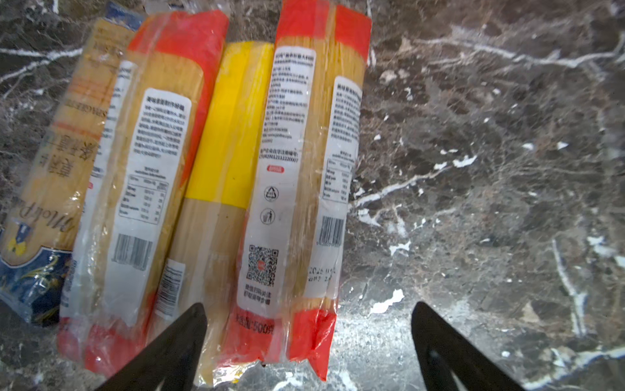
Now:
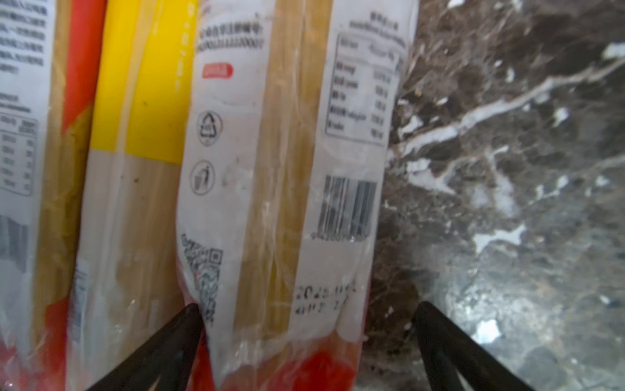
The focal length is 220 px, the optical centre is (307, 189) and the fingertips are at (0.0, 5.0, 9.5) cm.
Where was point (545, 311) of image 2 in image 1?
[421, 282]
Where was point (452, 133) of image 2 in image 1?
[378, 197]
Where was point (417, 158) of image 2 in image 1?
[362, 208]
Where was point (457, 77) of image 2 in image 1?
[379, 171]
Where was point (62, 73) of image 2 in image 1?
[183, 159]
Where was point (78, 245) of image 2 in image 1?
[169, 255]
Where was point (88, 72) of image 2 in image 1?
[191, 159]
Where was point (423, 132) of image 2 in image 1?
[365, 195]
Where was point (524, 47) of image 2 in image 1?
[405, 161]
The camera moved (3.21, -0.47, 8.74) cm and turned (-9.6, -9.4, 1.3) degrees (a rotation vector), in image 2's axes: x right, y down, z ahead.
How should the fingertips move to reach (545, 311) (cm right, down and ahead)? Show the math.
In image 1: (421, 282)
Lens distortion: small
Corrected for the turn = (421, 282) rotated by (9.6, 9.4, -1.3) degrees = (465, 245)
Shift in x = 465 - 545 = -80 px
Pixels from centre = 465 - 307 = 158 px
Depth = (focal length * move right - pixels from centre * move ahead) / shift = (220 * 3.21 - 158 * 8.74) / (-80) = (706.2 - 1380.92) / (-80) = -674.72 / (-80) = 8.4 cm
Right of the camera ~ 9.2 cm
Down from the camera ~ 4.4 cm
From the fingertips = (right, down, depth) - fingertips = (9.2, 4.4, 8.4) - (0.0, 5.0, 9.5) = (9.2, -0.6, -1.1) cm
Between the fingers? no
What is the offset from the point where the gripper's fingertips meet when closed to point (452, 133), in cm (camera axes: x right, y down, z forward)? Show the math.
In image 1: (378, 197)
Lens distortion: small
Corrected for the turn = (378, 197) rotated by (9.6, 9.4, -1.3) degrees = (421, 157)
Shift in x = 421 - 452 = -31 px
Pixels from centre = 421 - 307 = 114 px
Depth = (focal length * move right - pixels from centre * move ahead) / shift = (220 * 3.21 - 114 * 8.74) / (-31) = (706.2 - 996.36) / (-31) = -290.16 / (-31) = 9.4 cm
Right of the camera ~ 6.2 cm
Down from the camera ~ -2.2 cm
From the fingertips = (right, down, depth) - fingertips = (6.2, -2.2, 9.4) - (0.0, 5.0, 9.5) = (6.2, -7.2, -0.1) cm
Between the fingers? no
